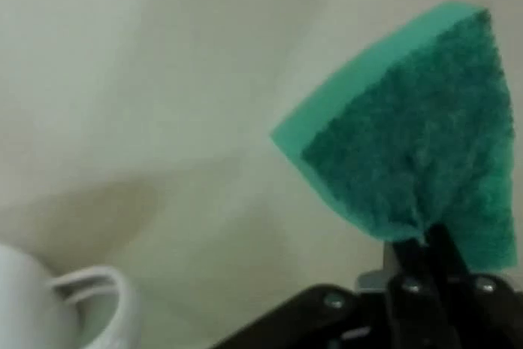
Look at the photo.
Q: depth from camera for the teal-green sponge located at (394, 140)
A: Approx. 14.0 centimetres.
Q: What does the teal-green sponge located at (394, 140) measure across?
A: Approx. 5.3 centimetres.
